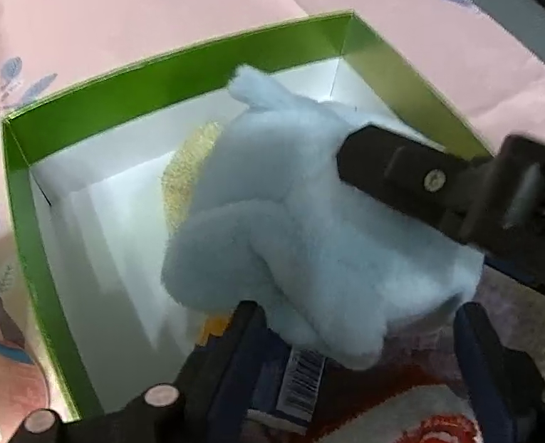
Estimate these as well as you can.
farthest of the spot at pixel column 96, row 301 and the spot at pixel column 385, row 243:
The spot at pixel column 96, row 301
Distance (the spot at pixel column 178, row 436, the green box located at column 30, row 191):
6.1 inches
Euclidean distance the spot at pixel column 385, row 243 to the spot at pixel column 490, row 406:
1.8 inches
